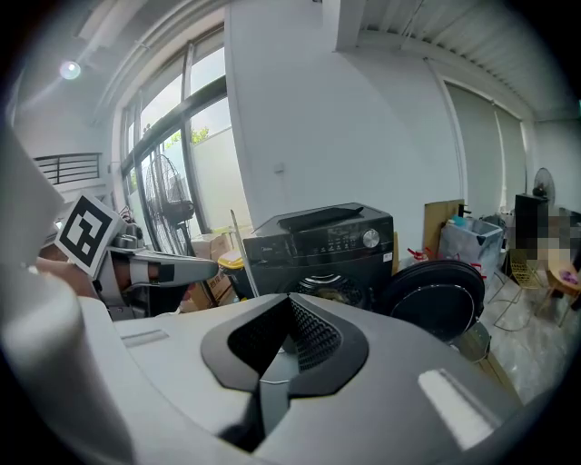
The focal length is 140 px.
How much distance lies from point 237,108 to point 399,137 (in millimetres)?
1477

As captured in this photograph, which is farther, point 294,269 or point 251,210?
point 251,210

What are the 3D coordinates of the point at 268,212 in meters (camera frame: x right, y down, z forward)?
(-0.210, -0.145, 1.236)

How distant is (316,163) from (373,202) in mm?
579

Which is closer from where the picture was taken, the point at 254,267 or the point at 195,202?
the point at 254,267

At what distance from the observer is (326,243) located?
46.1 cm

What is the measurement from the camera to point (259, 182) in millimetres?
1173

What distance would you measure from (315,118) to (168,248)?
119.26 inches

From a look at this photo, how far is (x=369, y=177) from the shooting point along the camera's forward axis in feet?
3.301

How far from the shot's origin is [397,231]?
3.529 ft

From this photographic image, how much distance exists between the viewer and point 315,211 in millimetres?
784

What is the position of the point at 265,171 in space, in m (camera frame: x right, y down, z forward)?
(-0.225, -0.504, 1.137)

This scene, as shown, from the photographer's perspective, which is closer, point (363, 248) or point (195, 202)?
point (363, 248)

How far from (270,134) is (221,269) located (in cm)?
123.2

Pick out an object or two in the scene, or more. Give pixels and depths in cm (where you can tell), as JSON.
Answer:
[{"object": "door", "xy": [435, 300]}, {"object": "machine", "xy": [322, 250], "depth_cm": 46.8}]

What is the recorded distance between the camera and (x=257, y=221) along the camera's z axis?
1.275 metres

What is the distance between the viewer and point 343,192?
3.531 feet

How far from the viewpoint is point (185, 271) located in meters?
0.122
